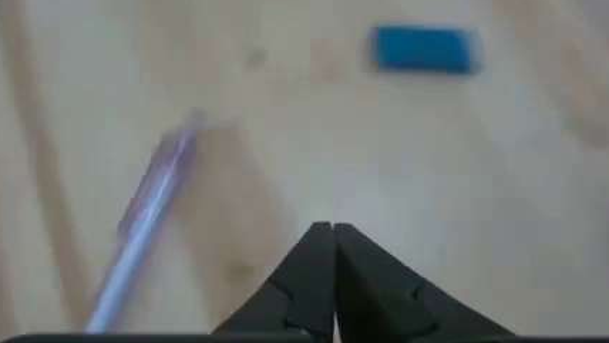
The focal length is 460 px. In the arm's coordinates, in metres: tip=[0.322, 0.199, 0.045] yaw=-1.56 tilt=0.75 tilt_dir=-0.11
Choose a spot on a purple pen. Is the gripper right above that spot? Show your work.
Purple pen: at (171, 158)
Spot straight below the gripper: (299, 277)
Error right in the image: about -0.050 m
Error up in the image: about 0.045 m
Image right, in the arm's axes = (cos(yaw), sin(yaw)) = (cos(-1.56), sin(-1.56)) = (0.011, -1.000)
Image up, in the arm's axes = (-sin(yaw), cos(yaw)) = (1.000, 0.011)
Move = error right * image right + error up * image up = -0.050 * (0.011, -1.000) + 0.045 * (1.000, 0.011) = (0.044, 0.050) m
Goal = tip + move = (0.322, 0.199) + (0.044, 0.050) = (0.366, 0.249) m
Length of the move = sqrt(0.044^2 + 0.050^2) = 0.067 m
Lined up (within 0.02 m)? 0.067 >= 0.02, so no
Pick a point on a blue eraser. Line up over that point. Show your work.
Blue eraser: at (424, 49)
Spot straight below the gripper: (299, 277)
Error right in the image: about 0.059 m
Error up in the image: about 0.102 m
Image right, in the arm's axes = (cos(yaw), sin(yaw)) = (cos(-1.56), sin(-1.56)) = (0.011, -1.000)
Image up, in the arm's axes = (-sin(yaw), cos(yaw)) = (1.000, 0.011)
Move = error right * image right + error up * image up = 0.059 * (0.011, -1.000) + 0.102 * (1.000, 0.011) = (0.103, -0.058) m
Goal = tip + move = (0.322, 0.199) + (0.103, -0.058) = (0.425, 0.141) m
Length of the move = sqrt(0.103^2 + (-0.058)^2) = 0.118 m
Lined up before the move (within 0.02 m)? 0.118 >= 0.02, so no
